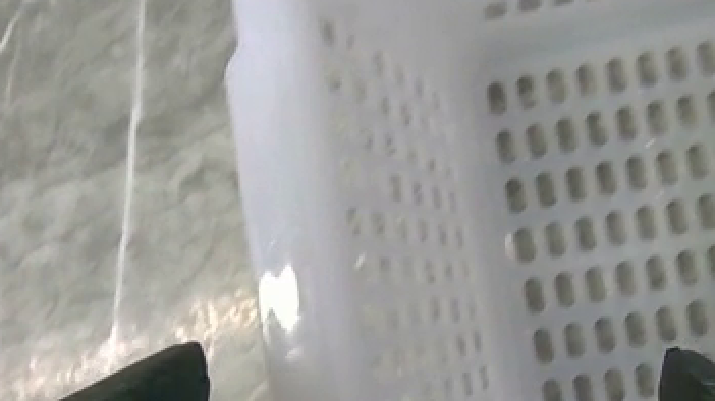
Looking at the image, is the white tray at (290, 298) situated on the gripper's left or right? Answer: The white tray at (290, 298)? left.
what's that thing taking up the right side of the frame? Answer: It's a white plastic basket or tray with rows of oblong holes.
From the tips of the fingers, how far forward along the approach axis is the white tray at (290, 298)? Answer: 0.01 meters along the approach axis.
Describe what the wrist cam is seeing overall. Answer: A white plastic basket with rows of slotted holes fills the right and middle of the view. It sits on a grey, mottled surface with pale streaks, and dark gripper tips poke in at the bottom corners.
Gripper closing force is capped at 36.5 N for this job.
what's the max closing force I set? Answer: 36.5 N
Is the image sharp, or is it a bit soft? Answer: It's fairly soft and blurry, with a bright glare spot toward the lower left.
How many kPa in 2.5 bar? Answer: 250 kPa
